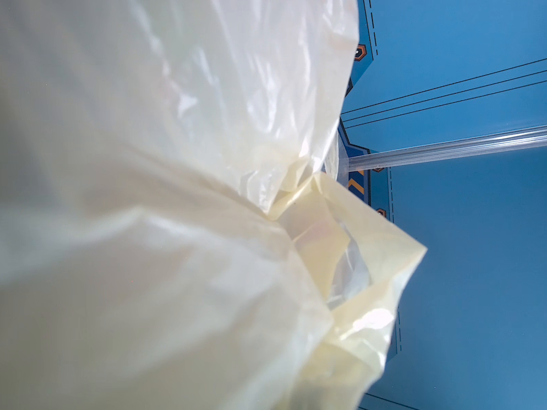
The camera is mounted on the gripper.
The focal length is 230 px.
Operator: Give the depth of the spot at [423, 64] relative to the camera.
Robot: 598 millimetres
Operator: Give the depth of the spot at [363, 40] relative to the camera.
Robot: 568 millimetres
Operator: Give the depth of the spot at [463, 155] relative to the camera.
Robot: 810 millimetres
